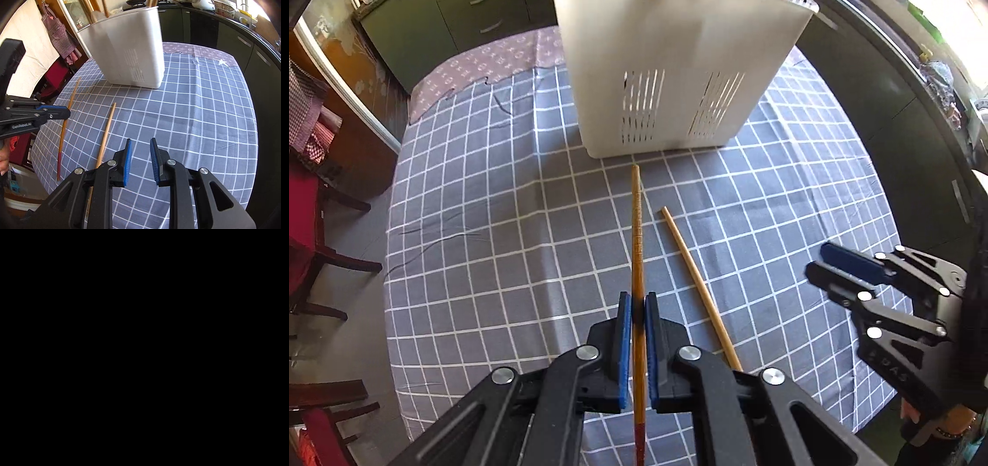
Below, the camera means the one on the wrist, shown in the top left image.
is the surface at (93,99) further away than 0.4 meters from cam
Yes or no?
No.

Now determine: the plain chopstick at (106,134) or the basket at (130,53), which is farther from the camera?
plain chopstick

